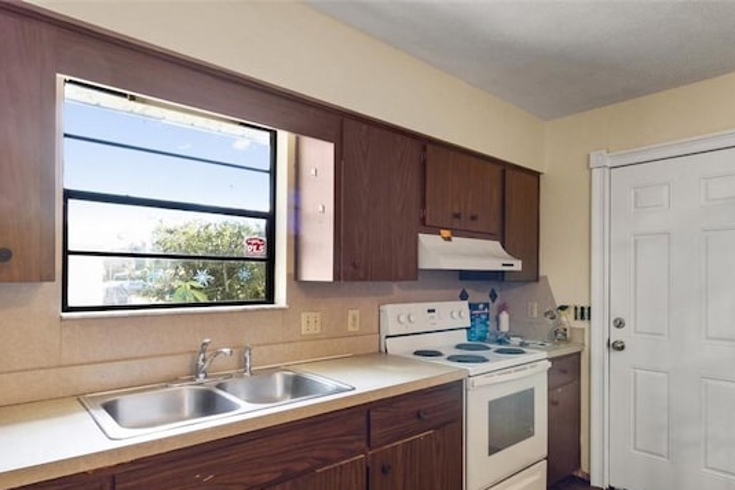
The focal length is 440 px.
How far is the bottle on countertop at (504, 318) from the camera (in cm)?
332.2
